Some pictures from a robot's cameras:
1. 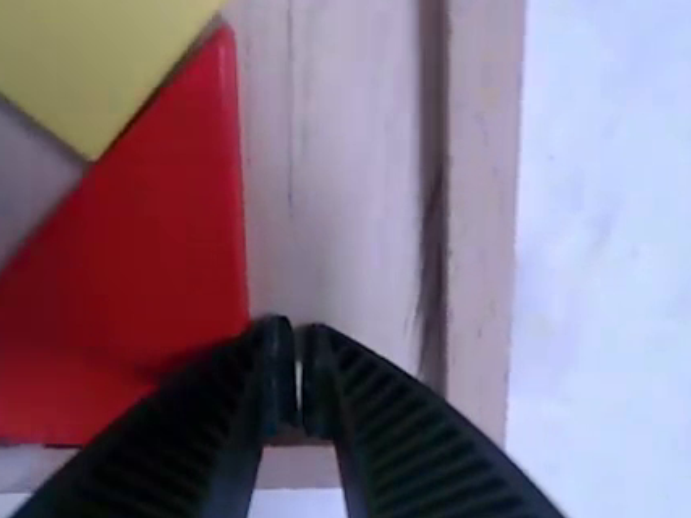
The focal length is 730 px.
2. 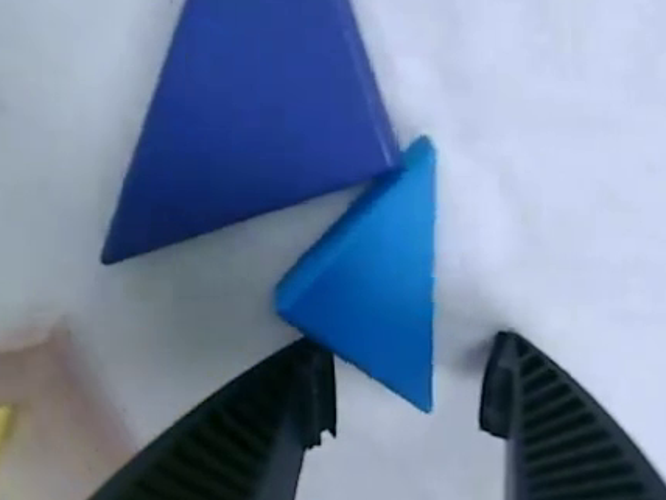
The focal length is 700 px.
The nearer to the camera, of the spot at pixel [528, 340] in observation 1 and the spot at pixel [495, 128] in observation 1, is the spot at pixel [495, 128] in observation 1.
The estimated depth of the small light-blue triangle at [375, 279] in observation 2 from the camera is 11.4 cm.
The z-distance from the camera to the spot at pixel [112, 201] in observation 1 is 12.0 cm.
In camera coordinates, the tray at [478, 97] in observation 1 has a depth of 11.5 cm.
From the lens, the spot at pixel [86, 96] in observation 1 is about 11.4 cm away.
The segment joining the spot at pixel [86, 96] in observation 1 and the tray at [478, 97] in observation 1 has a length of 6.2 cm.
